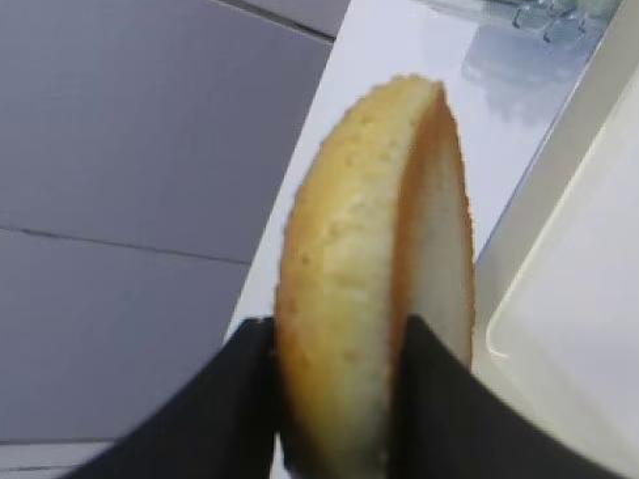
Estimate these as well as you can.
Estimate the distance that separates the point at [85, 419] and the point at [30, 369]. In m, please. 0.154
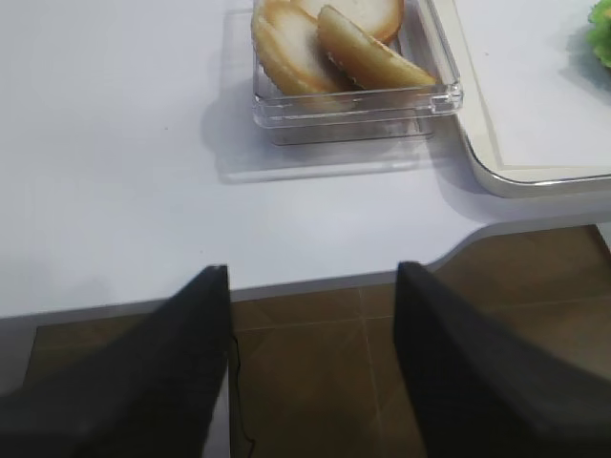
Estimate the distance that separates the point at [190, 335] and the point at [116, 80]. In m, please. 0.357
